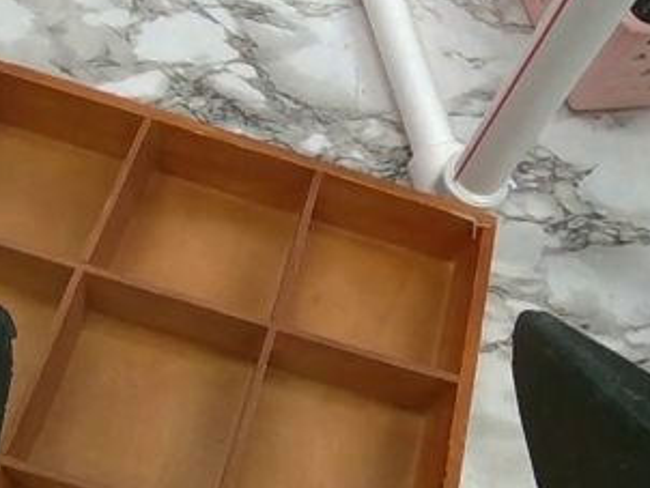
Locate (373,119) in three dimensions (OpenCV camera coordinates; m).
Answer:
(0.027, -0.071, 0.479)

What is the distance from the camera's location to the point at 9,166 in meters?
0.41

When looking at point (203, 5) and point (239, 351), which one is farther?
point (203, 5)

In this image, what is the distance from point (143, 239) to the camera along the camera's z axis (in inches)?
16.12

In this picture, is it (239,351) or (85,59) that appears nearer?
(239,351)

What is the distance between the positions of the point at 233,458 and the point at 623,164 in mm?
303

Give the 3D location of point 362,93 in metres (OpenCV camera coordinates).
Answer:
(0.021, -0.087, 0.485)

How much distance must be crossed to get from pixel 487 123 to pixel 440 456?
14.4cm

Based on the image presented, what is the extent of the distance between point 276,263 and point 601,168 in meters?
0.21

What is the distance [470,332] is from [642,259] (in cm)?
15.2

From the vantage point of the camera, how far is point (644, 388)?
0.349ft

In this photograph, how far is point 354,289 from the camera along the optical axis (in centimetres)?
42.1

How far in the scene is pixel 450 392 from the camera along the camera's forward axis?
36.5 cm

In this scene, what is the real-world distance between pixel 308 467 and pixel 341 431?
0.02 m

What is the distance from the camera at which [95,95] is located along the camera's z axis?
388 mm

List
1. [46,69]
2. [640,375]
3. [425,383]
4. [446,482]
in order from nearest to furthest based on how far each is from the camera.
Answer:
[640,375]
[446,482]
[425,383]
[46,69]

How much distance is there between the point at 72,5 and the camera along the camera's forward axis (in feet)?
1.55

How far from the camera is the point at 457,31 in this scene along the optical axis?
1.722 ft

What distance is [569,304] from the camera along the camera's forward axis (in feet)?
1.47

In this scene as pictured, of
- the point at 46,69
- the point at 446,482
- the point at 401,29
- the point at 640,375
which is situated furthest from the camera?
the point at 401,29

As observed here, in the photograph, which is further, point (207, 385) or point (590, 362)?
point (207, 385)

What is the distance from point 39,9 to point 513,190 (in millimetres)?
285

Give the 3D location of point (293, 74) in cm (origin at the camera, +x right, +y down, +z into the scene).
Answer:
(-1.8, -9.8, 48.2)
